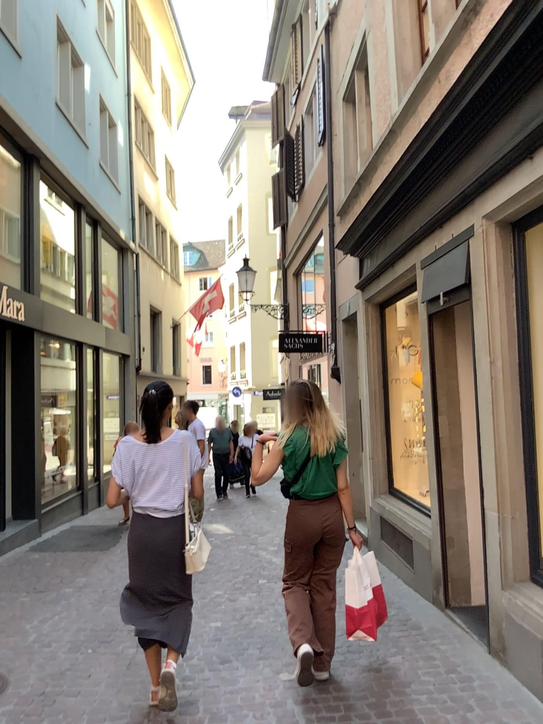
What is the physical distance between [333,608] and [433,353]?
2.03 meters

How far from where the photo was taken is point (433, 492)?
451 centimetres

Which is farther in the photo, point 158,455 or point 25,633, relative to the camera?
point 25,633

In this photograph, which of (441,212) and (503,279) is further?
(441,212)

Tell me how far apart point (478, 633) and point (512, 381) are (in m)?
1.70

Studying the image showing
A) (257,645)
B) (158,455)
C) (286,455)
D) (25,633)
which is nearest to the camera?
(158,455)

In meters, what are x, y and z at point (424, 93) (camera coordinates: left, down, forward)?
(-1.00, -1.76, 3.97)

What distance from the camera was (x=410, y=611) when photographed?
173 inches

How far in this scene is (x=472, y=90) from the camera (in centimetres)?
317

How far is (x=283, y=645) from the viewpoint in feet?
12.5

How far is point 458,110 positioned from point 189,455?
2.41 m

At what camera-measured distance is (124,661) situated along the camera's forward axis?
363cm

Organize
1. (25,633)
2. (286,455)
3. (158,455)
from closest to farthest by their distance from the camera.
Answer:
(158,455) → (286,455) → (25,633)

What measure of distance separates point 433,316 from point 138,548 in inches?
105

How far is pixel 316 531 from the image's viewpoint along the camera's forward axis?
331 cm

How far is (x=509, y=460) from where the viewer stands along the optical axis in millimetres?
3312

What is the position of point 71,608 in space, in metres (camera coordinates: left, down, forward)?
(1.57, 1.93, 4.68)

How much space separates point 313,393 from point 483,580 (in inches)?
69.5

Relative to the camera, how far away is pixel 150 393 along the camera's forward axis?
3027 mm

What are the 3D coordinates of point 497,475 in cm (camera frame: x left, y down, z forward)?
(-126, 64, 337)

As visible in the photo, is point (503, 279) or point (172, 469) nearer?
point (172, 469)

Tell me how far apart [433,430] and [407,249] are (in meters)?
1.46

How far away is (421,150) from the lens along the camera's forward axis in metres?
3.87
